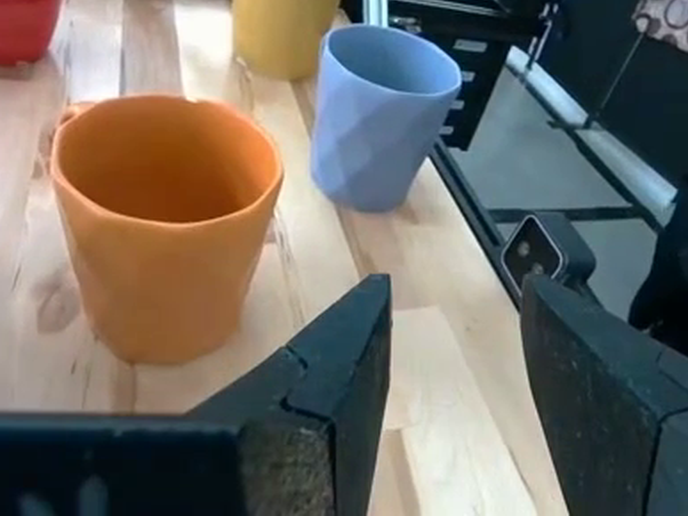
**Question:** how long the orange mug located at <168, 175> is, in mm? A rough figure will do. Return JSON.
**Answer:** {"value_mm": 121}

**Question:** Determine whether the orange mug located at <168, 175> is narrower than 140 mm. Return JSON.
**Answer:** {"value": true}

